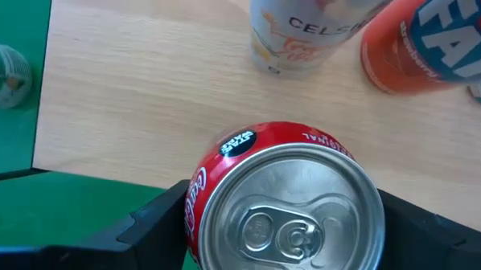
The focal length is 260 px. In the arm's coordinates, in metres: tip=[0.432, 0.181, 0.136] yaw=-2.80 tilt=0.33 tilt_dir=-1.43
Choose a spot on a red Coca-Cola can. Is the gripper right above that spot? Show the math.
Red Coca-Cola can: at (285, 225)
Spot straight below the gripper: (275, 192)
Gap right in the picture ≈ -0.002 m
Gap up in the picture ≈ -0.003 m
Picture right, in the arm's axes = (cos(yaw), sin(yaw)) = (cos(-2.80), sin(-2.80)) = (-0.942, -0.335)
Picture up, in the arm's axes = (-sin(yaw), cos(yaw)) = (0.335, -0.942)
Move = gap right × picture right + gap up × picture up = -0.002 × (-0.942, -0.335) + (-0.003) × (0.335, -0.942) = (0.001, 0.003) m
Target = tip + move = (0.432, 0.181) + (0.001, 0.003) = (0.433, 0.184) m
Distance to move = √(0.001² + 0.003²) = 0.003 m
Lined up (within 0.02 m)? 0.003 < 0.02, so yes
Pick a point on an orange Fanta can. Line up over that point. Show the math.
Orange Fanta can: at (425, 44)
Spot straight below the gripper: (275, 192)
Gap right in the picture ≈ 0.073 m
Gap up in the picture ≈ 0.066 m
Picture right, in the arm's axes = (cos(yaw), sin(yaw)) = (cos(-2.80), sin(-2.80)) = (-0.942, -0.335)
Picture up, in the arm's axes = (-sin(yaw), cos(yaw)) = (0.335, -0.942)
Move = gap right × picture right + gap up × picture up = 0.073 × (-0.942, -0.335) + 0.066 × (0.335, -0.942) = (-0.047, -0.087) m
Target = tip + move = (0.432, 0.181) + (-0.047, -0.087) = (0.385, 0.094) m
Distance to move = √((-0.047)² + (-0.087)²) = 0.099 m
Already lined up (within 0.02 m)? 0.099 ≥ 0.02, so no
